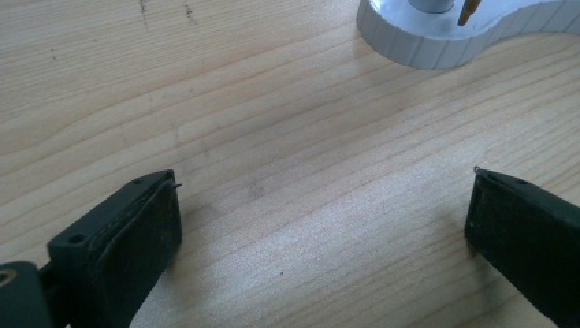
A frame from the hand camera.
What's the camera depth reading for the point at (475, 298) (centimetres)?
8.7 cm
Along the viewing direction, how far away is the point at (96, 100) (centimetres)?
12.2 cm
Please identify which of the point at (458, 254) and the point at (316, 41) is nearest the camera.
The point at (458, 254)
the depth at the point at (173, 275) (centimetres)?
9.1 cm
